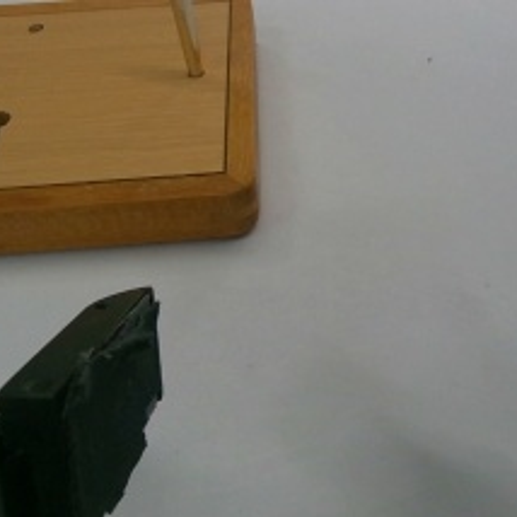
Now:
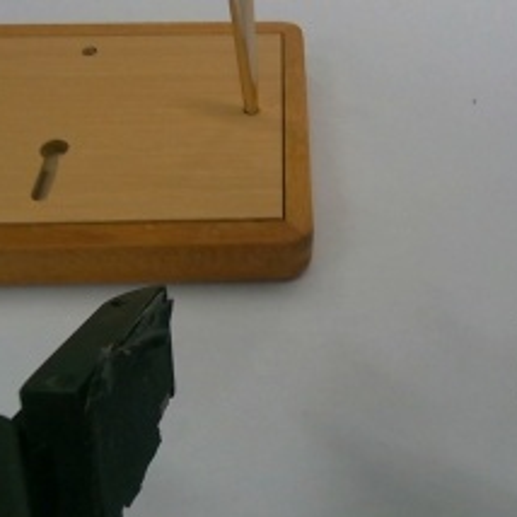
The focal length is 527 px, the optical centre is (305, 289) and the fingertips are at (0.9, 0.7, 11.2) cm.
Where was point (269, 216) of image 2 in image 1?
[210, 170]
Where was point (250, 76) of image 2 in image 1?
[190, 40]
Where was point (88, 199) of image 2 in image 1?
[27, 165]
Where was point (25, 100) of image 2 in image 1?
out of view
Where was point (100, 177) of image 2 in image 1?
[40, 144]
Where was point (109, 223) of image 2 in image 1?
[48, 186]
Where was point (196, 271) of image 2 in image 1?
[139, 232]
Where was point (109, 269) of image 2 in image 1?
[51, 234]
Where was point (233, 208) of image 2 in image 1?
[173, 166]
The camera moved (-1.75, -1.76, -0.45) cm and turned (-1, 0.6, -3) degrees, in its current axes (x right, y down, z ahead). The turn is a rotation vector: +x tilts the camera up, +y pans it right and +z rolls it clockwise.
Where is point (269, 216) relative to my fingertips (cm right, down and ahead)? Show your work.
In image 1: (210, 170)
Lens distortion: small
Without the rotation = (210, 170) rotated by (1, -0.6, 3) degrees = (211, 155)
Disparity in y = 155 − 216 = -61 px
Pixels from centre = 155 − 289 = -134 px
Depth = (focal length × move down − pixels from centre × move ahead) / disparity = (527 × (-1.76) − (-134) × (-0.45)) / (-61) = (-927.52 − 60.3) / (-61) = -987.82 / (-61) = 16.2 cm
Right of the camera = (x − centre x) × depth / focal length = (269 − 305) × 16.2 / 527 = -1.1 cm
Down from the camera = (y − centre y) × depth / focal length = (216 − 289) × 16.2 / 527 = -2.2 cm
Offset = (right, down, depth) − fingertips = (-1.1, -2.2, 16.2) − (0.9, 0.7, 11.2) = (-2.0, -2.9, 5.0) cm
Between the fingers? no
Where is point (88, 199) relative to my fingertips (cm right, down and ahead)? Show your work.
In image 1: (27, 165)
Lens distortion: small
Without the rotation = (27, 165) rotated by (1, -0.6, 3) degrees = (26, 140)
Disparity in x = 26 − 88 = -62 px
Pixels from centre = 26 − 305 = -279 px
Depth = (focal length × move right − pixels from centre × move ahead) / disparity = (527 × (-1.75) − (-279) × (-0.45)) / (-62) = (-922.25 − 125.55) / (-62) = -1047.8 / (-62) = 16.9 cm
Right of the camera = (x − centre x) × depth / focal length = (88 − 305) × 16.9 / 527 = -7.0 cm
Down from the camera = (y − centre y) × depth / focal length = (199 − 289) × 16.9 / 527 = -2.9 cm
Offset = (right, down, depth) − fingertips = (-7.0, -2.9, 16.9) − (0.9, 0.7, 11.2) = (-7.9, -3.6, 5.7) cm
Between the fingers? no
